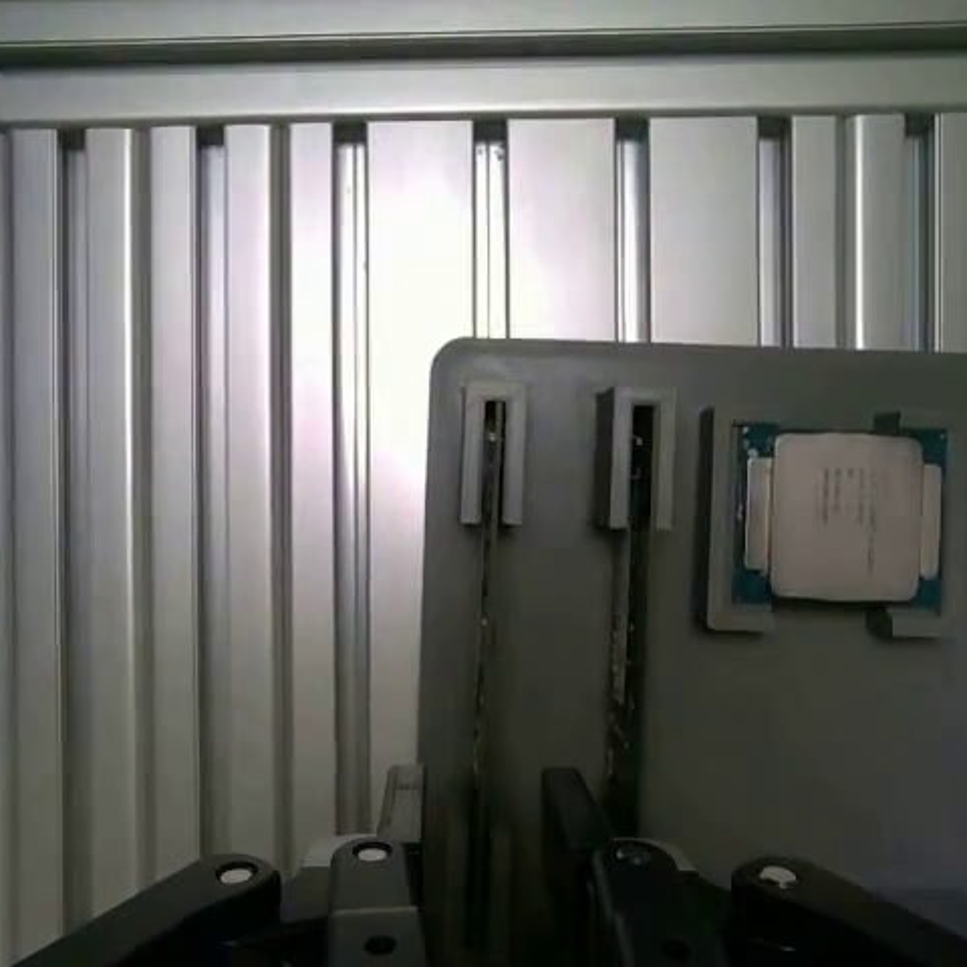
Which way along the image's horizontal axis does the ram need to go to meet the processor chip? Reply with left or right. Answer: right
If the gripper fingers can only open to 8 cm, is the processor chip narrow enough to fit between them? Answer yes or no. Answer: Yes.
